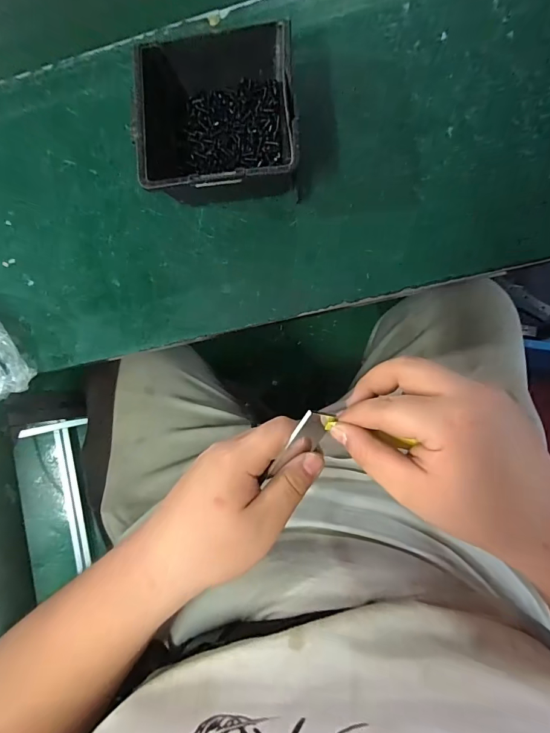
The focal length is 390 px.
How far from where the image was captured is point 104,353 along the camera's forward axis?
0.344 metres

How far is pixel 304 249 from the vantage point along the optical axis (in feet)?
1.089

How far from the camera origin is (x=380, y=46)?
34.0cm

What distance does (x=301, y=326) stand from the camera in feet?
3.502

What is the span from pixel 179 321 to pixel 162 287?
0.035 metres

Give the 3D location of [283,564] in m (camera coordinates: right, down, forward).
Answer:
(0.006, 0.147, 0.288)

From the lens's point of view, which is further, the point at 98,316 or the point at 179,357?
the point at 179,357

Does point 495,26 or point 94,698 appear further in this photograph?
point 495,26

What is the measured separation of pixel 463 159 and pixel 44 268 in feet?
1.236

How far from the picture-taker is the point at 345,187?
1.092ft

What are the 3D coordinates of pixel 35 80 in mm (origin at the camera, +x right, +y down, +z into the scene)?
(-228, -272, 364)

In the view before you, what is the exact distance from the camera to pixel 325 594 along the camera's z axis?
0.265 meters

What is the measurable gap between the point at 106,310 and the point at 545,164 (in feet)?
1.249

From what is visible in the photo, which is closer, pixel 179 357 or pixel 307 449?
pixel 307 449

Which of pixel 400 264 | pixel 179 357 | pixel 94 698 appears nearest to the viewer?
pixel 94 698

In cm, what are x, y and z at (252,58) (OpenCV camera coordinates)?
(-1.9, -24.9, 31.9)

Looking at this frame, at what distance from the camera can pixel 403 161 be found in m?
0.331

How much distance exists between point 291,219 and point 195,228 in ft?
0.276

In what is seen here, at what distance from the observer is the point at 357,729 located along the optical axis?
188 millimetres

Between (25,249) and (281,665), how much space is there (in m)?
0.395

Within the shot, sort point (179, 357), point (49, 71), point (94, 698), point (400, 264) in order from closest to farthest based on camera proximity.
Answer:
1. point (94, 698)
2. point (400, 264)
3. point (49, 71)
4. point (179, 357)

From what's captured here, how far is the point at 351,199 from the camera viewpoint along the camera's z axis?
1.089 ft

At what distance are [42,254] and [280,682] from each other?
384 millimetres
